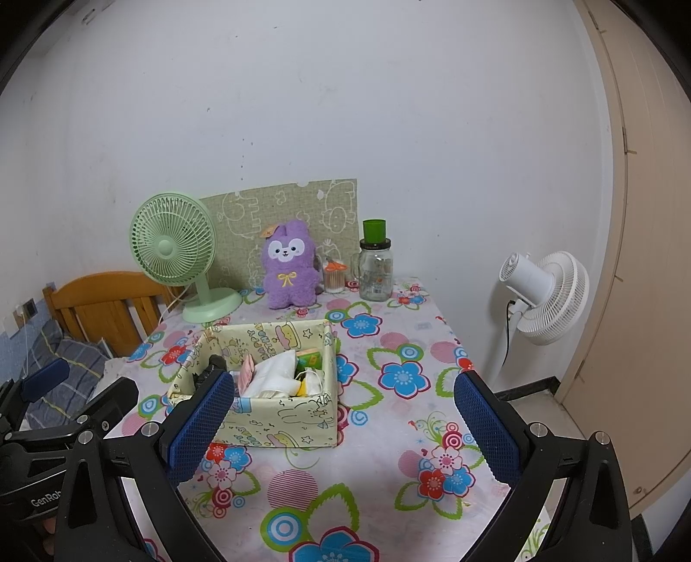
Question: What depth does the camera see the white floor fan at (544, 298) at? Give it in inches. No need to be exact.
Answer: 23in

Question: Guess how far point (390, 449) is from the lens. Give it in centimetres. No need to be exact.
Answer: 28cm

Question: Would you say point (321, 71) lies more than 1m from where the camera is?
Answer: nope

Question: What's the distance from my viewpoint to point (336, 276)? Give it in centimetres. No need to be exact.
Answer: 67cm

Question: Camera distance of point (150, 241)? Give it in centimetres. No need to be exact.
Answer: 45cm

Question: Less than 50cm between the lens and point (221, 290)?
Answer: nope

